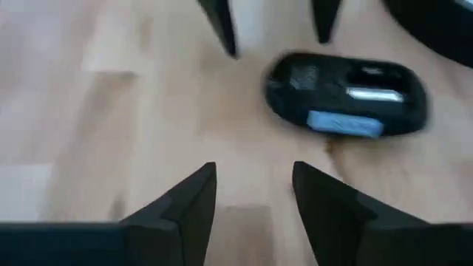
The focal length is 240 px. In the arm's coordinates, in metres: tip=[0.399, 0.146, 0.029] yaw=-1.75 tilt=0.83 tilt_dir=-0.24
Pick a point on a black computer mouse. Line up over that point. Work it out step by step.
Black computer mouse: at (338, 95)
Where the gripper would land: (252, 188)
Offset right in the picture ≈ 0.051 m
Offset up in the picture ≈ 0.052 m
Picture right, in the arm's axes = (cos(yaw), sin(yaw)) = (cos(-1.75), sin(-1.75)) = (-0.178, -0.984)
Picture up, in the arm's axes = (-sin(yaw), cos(yaw)) = (0.984, -0.178)
Move = offset right * picture right + offset up * picture up = 0.051 * (-0.178, -0.984) + 0.052 * (0.984, -0.178) = (0.042, -0.059) m
Target = tip + move = (0.399, 0.146) + (0.042, -0.059) = (0.441, 0.087) m
Length of the move = sqrt(0.042^2 + (-0.059)^2) = 0.072 m
Lined up to begin with (within 0.02 m)? 0.072 >= 0.02, so no
